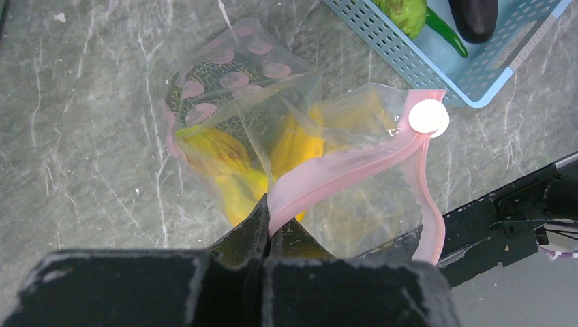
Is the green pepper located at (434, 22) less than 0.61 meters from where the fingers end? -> yes
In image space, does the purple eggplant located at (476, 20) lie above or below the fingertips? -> above
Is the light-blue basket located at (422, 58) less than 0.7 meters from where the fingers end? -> yes
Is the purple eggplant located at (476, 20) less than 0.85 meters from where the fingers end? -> yes
